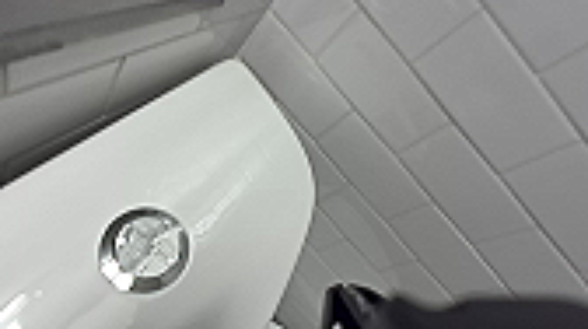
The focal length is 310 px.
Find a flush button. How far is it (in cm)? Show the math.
Pixel: (145, 246)
Edge pixels: (143, 211), (143, 292)
Apparent size = 292 - 211 = 81 px
Real size ~ 5.8 cm
Depth = focal length * real size / apparent size = 310 * 5.8 / 81 = 22.2 cm
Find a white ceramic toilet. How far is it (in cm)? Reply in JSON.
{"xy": [155, 222], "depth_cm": 24.3}
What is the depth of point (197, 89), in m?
0.33
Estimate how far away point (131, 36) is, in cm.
22.9
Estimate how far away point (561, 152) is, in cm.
30.6
